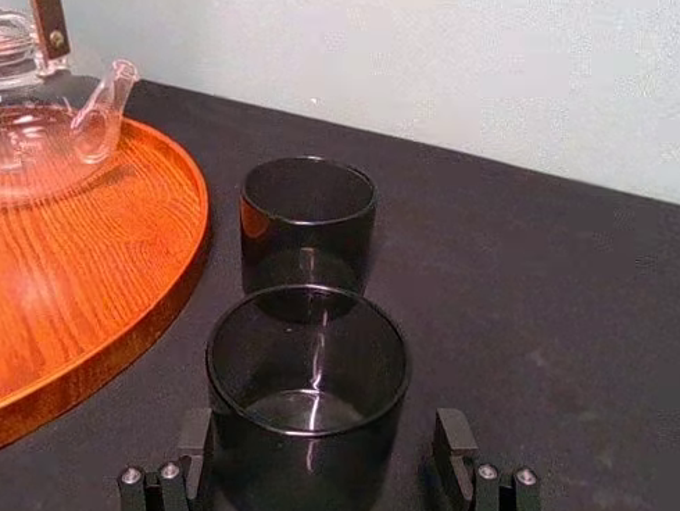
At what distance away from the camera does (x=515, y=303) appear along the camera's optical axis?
11.64 inches

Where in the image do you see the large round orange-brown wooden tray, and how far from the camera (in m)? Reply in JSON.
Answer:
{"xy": [27, 322], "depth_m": 0.251}

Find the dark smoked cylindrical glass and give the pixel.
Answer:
(306, 393)

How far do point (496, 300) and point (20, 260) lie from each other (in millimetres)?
261

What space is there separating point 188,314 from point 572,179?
0.305 m

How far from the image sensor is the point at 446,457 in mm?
165

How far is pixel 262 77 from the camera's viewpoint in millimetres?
498

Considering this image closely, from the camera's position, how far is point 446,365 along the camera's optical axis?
0.254 metres

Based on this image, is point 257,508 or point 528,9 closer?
point 257,508

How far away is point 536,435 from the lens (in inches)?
8.89

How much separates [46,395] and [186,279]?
0.089m

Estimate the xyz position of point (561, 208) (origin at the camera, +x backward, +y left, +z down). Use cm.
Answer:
(-38.4, -15.1, -3.2)

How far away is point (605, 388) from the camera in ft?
0.821

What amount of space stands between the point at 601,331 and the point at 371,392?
142 millimetres

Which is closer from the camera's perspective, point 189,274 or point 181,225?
point 189,274

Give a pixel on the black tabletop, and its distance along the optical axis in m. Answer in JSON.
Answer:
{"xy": [580, 322], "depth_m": 0.287}

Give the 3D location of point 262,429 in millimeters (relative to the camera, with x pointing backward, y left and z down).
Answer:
(-162, 23, 52)

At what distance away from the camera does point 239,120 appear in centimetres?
47.4

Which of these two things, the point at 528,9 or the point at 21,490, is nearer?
the point at 21,490

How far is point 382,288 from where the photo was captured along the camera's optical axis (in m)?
0.298
